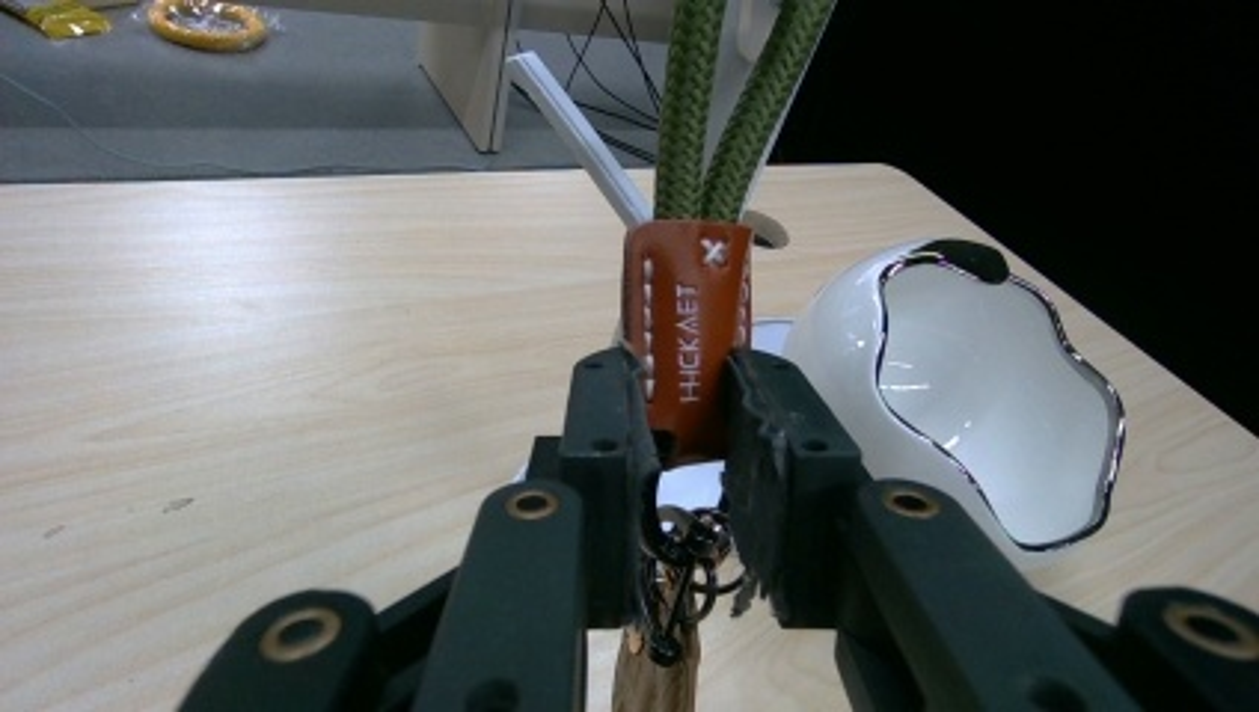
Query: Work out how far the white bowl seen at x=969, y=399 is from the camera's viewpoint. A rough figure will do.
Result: 0.31 metres.
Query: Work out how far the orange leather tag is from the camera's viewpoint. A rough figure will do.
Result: 0.10 metres.
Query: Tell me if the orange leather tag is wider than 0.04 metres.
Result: No.
